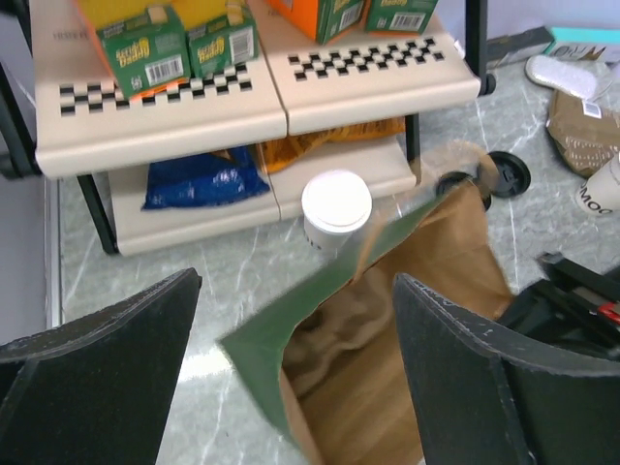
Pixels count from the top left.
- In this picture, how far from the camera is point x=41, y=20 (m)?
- About 0.399 m
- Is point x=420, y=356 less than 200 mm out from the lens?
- Yep
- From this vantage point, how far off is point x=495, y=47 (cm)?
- About 74.3 cm
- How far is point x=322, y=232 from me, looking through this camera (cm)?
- About 48.6 cm
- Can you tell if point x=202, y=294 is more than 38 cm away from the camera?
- Yep
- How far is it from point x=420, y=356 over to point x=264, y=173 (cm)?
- About 49.9 cm
